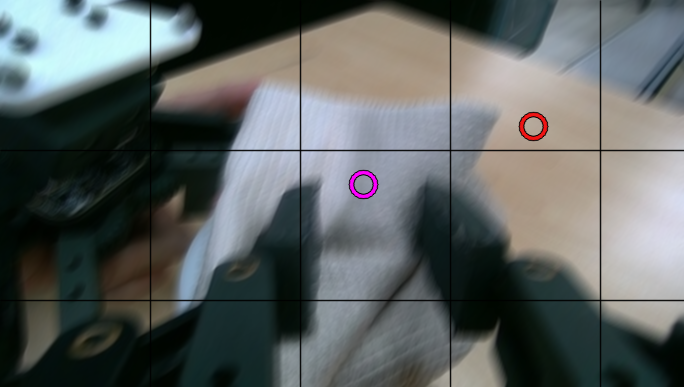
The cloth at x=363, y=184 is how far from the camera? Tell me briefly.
In this image, the depth of the cloth at x=363, y=184 is roughly 11.6 cm.
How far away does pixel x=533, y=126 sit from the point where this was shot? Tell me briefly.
From the viewpoint of this photo, pixel x=533, y=126 is 36.0 cm away.
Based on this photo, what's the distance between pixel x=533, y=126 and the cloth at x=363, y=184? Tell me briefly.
From pixel x=533, y=126 to the cloth at x=363, y=184 it is 31.7 cm.
